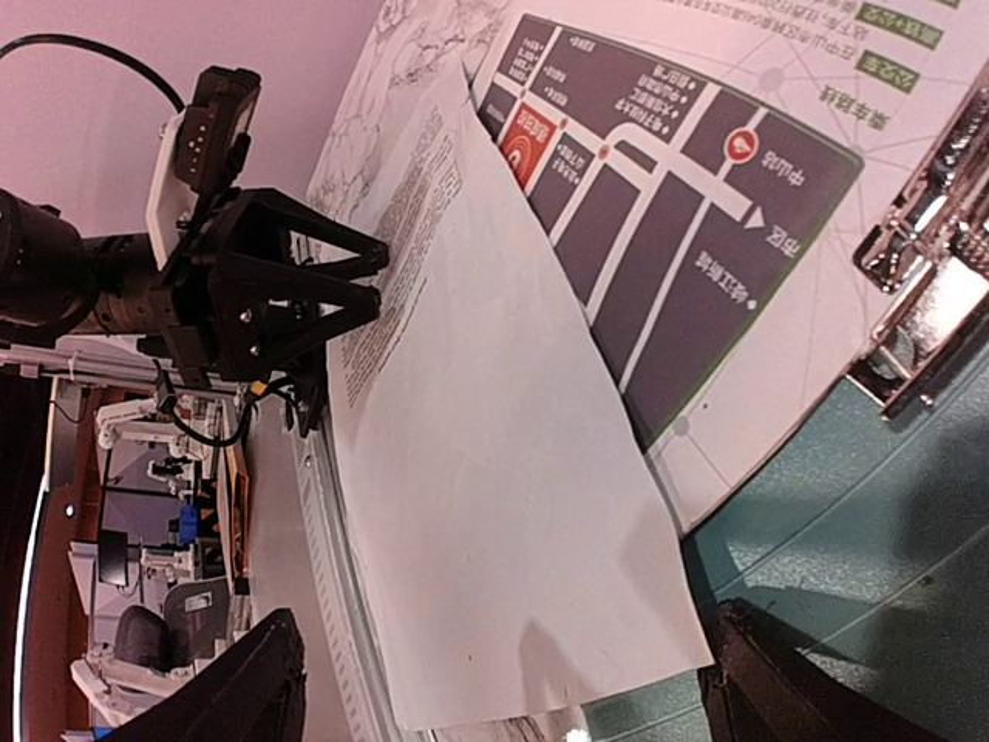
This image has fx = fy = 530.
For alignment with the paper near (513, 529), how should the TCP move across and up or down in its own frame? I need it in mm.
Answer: Right: 4 millimeters, down: 23 millimeters.
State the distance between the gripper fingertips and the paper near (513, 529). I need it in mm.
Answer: 63 millimeters.
